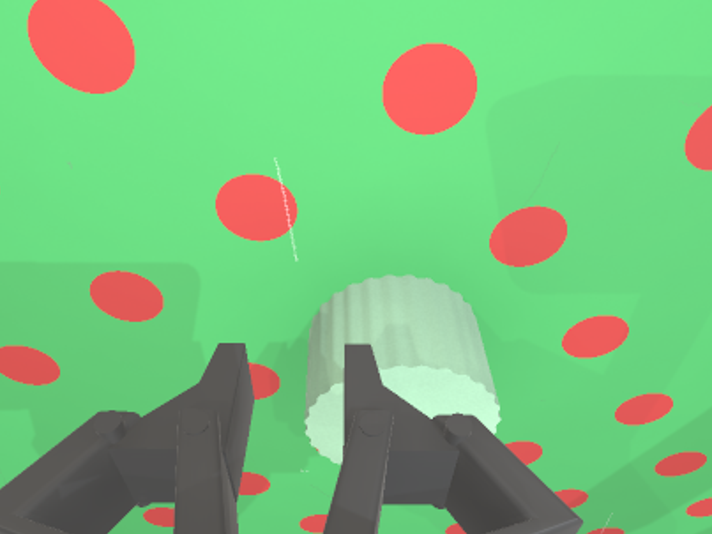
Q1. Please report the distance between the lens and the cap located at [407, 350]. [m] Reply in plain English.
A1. The distance between the lens and the cap located at [407, 350] is 0.128 metres.

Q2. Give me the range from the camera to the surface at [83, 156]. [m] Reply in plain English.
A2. The z-distance from the camera to the surface at [83, 156] is 0.121 metres.

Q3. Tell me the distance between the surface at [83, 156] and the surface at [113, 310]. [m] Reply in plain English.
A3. Between the surface at [83, 156] and the surface at [113, 310], the distance is 0.051 metres.

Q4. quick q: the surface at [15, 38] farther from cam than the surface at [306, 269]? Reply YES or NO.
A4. NO.

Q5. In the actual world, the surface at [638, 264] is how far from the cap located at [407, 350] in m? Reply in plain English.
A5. The direct distance between the surface at [638, 264] and the cap located at [407, 350] works out to 0.071 metres.

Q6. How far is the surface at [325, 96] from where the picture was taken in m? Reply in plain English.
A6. Relative to the camera, the surface at [325, 96] sits at a depth of 0.113 metres.

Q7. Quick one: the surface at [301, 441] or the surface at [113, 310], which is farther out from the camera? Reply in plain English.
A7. Of the surface at [113, 310] and the surface at [301, 441], the more distant from the viewpoint is the surface at [301, 441].

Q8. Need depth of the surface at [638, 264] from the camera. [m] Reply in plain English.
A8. The image puts the surface at [638, 264] at a depth of 0.148 metres.

